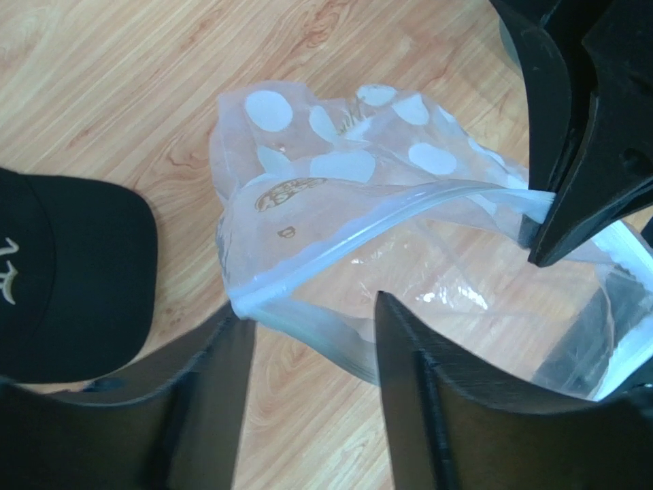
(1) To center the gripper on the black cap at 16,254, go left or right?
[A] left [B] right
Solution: A
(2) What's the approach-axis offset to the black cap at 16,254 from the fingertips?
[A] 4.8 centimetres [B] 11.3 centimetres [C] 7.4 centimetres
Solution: B
